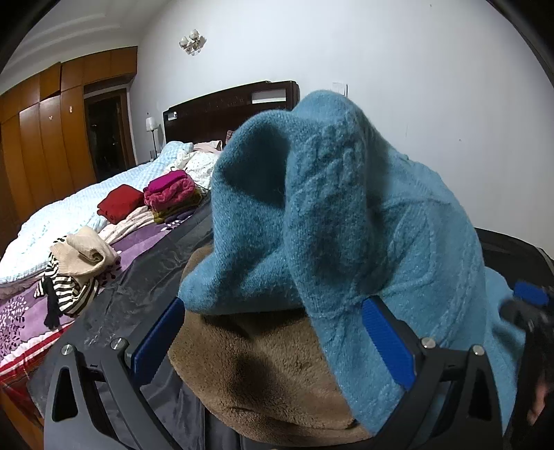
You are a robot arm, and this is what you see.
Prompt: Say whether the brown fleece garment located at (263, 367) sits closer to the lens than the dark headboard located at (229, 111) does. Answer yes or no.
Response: yes

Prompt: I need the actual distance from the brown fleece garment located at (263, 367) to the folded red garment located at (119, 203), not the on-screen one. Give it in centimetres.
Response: 119.6 cm

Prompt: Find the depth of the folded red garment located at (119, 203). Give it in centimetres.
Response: 94.5 cm

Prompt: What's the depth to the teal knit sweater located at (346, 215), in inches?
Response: 3.5 in

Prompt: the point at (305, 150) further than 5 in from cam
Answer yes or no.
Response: no

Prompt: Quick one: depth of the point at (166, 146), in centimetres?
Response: 166.8 cm

